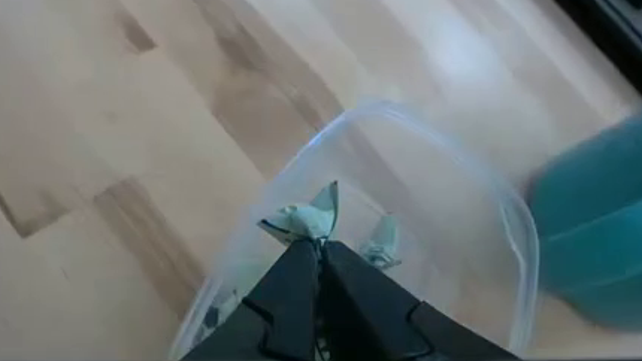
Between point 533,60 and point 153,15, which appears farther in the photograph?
point 533,60

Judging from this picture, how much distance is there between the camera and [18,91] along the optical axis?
6.85 inches

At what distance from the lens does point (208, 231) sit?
0.184 metres

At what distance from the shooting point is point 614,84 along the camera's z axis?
1.118 feet

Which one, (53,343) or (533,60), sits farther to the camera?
(533,60)

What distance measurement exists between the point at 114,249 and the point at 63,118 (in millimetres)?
55

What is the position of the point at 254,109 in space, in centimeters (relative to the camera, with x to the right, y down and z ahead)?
(-3.0, -3.1, 21.5)

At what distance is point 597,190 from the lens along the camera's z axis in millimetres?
217

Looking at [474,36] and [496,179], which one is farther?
[474,36]

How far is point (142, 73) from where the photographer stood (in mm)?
199

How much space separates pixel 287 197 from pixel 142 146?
0.061m

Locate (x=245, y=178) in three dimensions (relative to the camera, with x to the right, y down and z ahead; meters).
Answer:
(-0.031, -0.001, 0.199)

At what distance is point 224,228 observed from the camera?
0.186m

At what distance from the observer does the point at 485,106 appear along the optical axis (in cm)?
27.8

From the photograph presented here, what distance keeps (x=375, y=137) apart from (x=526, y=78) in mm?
125

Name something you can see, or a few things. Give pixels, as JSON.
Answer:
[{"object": "clear container", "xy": [405, 202]}]

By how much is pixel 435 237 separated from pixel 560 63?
0.569ft

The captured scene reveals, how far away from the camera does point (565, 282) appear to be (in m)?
0.200
